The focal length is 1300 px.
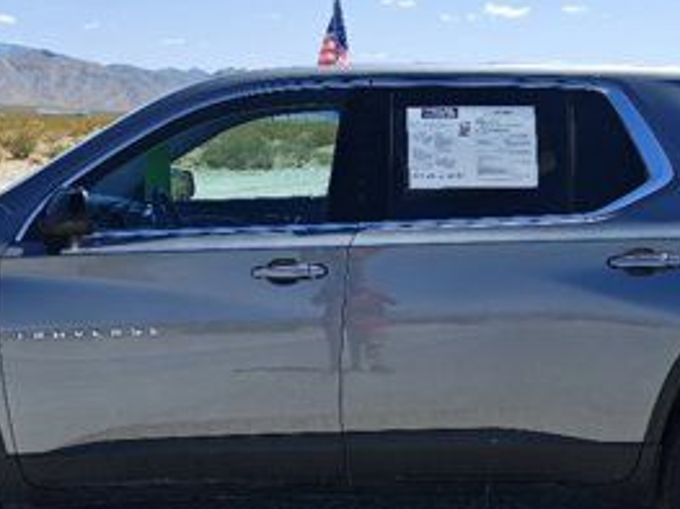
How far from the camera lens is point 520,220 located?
451cm

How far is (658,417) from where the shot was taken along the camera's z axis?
4.51 m

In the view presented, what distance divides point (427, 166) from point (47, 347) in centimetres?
146

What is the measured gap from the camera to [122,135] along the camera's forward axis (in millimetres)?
4634

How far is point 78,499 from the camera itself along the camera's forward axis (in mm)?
4595

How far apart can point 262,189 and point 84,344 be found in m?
1.07

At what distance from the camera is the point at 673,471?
452 centimetres

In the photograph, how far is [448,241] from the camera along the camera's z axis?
14.7ft

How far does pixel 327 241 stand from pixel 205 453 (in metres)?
0.85

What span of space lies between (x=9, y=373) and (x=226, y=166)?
1.17 m

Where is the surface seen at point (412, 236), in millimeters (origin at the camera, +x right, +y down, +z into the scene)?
(249, -60, 4486)

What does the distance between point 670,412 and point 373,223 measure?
49.6 inches

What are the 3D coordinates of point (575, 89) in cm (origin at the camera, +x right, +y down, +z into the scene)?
(84, -58, 468)

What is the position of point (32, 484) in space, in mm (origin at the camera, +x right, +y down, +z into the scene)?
(-1093, 816, 4563)

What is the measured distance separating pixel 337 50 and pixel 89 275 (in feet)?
12.4

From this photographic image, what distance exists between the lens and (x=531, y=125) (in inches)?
182

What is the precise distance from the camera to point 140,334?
4467mm

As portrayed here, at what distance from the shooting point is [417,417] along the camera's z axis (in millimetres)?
4487
